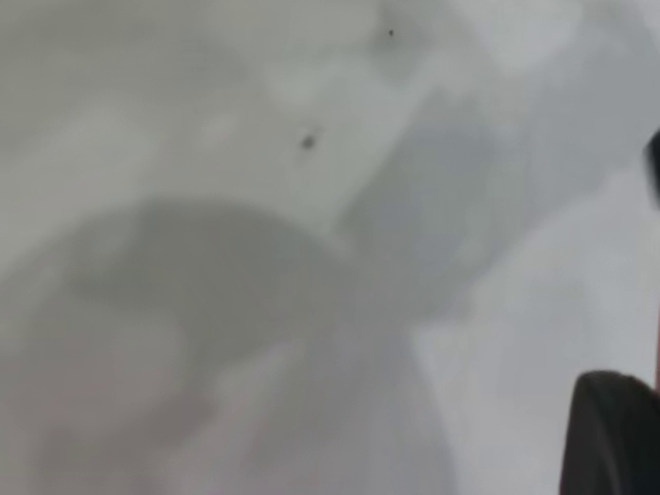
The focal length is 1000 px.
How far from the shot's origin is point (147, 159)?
23.8 cm

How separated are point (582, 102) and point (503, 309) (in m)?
0.078

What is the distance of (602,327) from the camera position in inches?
12.48

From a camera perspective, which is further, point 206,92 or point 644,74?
point 644,74

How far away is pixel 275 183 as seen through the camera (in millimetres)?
258

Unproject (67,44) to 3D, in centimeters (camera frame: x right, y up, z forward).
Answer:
(-6.1, 4.7, 23.0)

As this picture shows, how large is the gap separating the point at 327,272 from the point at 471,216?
55 mm

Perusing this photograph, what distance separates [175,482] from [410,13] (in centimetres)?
14.9

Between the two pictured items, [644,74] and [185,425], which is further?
[644,74]

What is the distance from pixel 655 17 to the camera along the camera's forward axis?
354mm

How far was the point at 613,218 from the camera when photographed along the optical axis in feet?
1.072

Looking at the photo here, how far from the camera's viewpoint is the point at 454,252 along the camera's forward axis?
29.0 centimetres

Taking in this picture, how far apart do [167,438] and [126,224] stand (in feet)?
0.167

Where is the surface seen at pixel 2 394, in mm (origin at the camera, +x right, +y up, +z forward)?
(-70, -31, 212)

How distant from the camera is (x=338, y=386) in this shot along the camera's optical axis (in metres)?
0.261

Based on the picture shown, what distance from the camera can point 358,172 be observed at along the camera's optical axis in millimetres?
274

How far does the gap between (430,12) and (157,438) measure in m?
0.149

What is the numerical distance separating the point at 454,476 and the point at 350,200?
0.082 m

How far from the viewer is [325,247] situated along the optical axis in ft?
0.869

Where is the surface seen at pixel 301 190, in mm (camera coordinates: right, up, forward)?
(-8, 15, 262)
